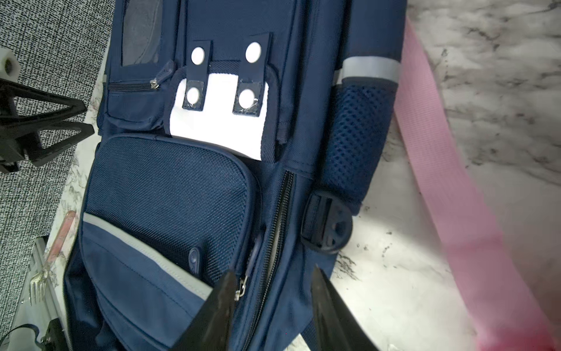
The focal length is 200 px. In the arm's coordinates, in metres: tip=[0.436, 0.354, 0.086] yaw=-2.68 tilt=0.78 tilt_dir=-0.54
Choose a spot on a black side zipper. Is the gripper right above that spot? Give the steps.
Black side zipper: pixel (275, 244)
Going straight down, the gripper lands at: (301, 267)
Error right in the picture: about -0.013 m
Error up in the picture: about 0.013 m
Picture right, in the arm's axes = (cos(yaw), sin(yaw)) = (cos(-2.68), sin(-2.68)) = (-0.895, -0.445)
Picture up, in the arm's axes = (-sin(yaw), cos(yaw)) = (0.445, -0.895)
Move = error right * picture right + error up * picture up = -0.013 * (-0.895, -0.445) + 0.013 * (0.445, -0.895) = (0.017, -0.006) m
New position = tip + move = (0.436, 0.354) + (0.017, -0.006) = (0.453, 0.348) m
Length of the move = sqrt(0.017^2 + (-0.006)^2) = 0.018 m
Lined up (within 0.02 m)? 0.018 < 0.02, so yes
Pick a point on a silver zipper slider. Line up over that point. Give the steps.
Silver zipper slider: pixel (242, 287)
Going straight down, the gripper lands at: (301, 267)
Error right in the picture: about -0.037 m
Error up in the picture: about -0.014 m
Picture right, in the arm's axes = (cos(yaw), sin(yaw)) = (cos(-2.68), sin(-2.68)) = (-0.895, -0.445)
Picture up, in the arm's axes = (-sin(yaw), cos(yaw)) = (0.445, -0.895)
Move = error right * picture right + error up * picture up = -0.037 * (-0.895, -0.445) + (-0.014) * (0.445, -0.895) = (0.027, 0.029) m
New position = tip + move = (0.436, 0.354) + (0.027, 0.029) = (0.463, 0.383) m
Length of the move = sqrt(0.027^2 + 0.029^2) = 0.040 m
Lined up before moving (within 0.02 m)? 0.040 >= 0.02, so no
